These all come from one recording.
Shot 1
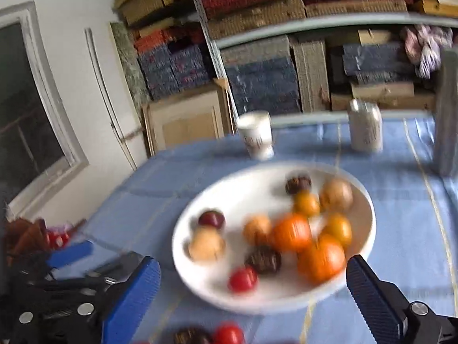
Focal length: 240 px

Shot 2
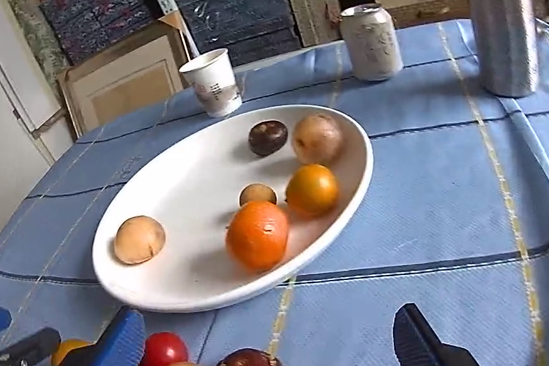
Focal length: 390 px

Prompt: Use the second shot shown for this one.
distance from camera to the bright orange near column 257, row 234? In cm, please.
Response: 24.2 centimetres.

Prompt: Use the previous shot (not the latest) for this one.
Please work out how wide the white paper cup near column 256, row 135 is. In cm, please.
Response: 6.3 centimetres.

